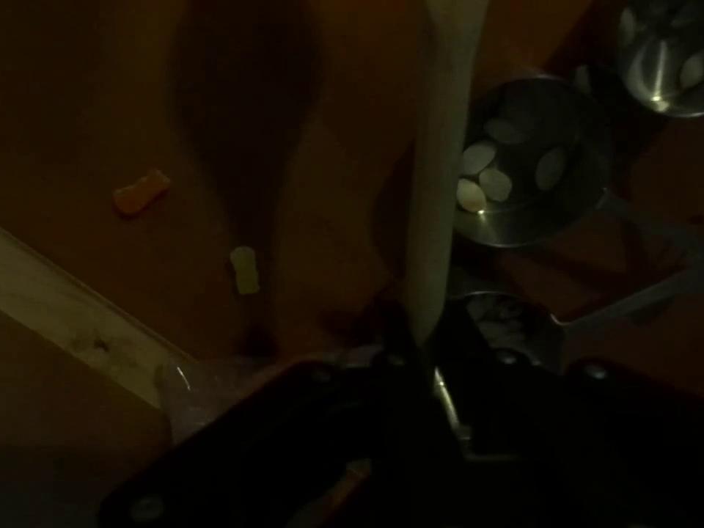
What is the distance between the camera and the wooden spoon near (444,169)?
1: 7.6 cm 2: 12.8 cm
2
Determine the distance from the wooden spoon near (444,169) to the spot at pixel (155,244).
1: 34.1 cm 2: 118.9 cm 3: 63.6 cm 4: 18.2 cm
4
How far is the spot at pixel (224,175) from where the picture was taken?
1: 24.9 cm 2: 12.3 cm
1
What depth does the camera see the spot at pixel (169,147) at?
1: 42.8 cm 2: 13.7 cm 3: 24.2 cm
3
Work out how far the spot at pixel (579,302) is from the camera's viewpoint.
1: 14.5 cm 2: 28.5 cm
2
Of the spot at pixel (155,244) and the spot at pixel (702,55), which lies nearer to the camera?
1: the spot at pixel (155,244) 2: the spot at pixel (702,55)
2
